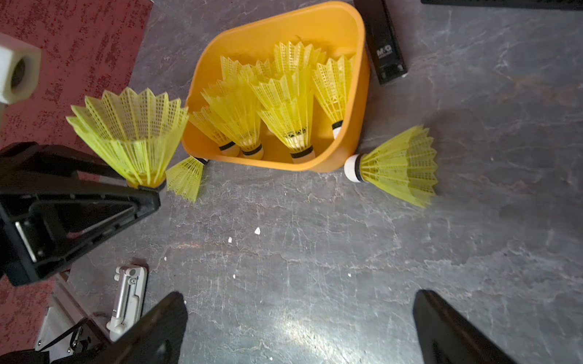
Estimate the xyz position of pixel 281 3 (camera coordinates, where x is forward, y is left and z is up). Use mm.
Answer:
(371, 16, 261)

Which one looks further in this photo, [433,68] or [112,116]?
[433,68]

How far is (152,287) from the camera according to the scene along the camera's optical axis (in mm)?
414

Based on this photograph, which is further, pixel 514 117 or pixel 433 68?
pixel 433 68

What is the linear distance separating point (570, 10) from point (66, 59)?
85.0 centimetres

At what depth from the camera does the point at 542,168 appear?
182 millimetres

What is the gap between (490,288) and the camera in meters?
0.19

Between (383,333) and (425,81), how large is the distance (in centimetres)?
22.6

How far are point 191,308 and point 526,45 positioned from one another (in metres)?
0.47

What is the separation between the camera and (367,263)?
0.24 metres

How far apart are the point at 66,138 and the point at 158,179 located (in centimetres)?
60.2

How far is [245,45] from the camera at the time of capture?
12.98 inches

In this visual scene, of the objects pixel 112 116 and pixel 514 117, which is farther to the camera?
pixel 514 117

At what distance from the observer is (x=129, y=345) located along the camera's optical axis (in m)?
0.07

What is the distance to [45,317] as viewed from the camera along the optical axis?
610 millimetres

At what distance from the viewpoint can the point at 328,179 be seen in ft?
0.91

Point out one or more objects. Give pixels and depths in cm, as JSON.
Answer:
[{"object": "orange storage box", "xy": [279, 24], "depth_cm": 27.8}]

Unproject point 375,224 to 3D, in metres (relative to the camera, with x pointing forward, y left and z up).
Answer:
(0.243, -0.083, -0.038)
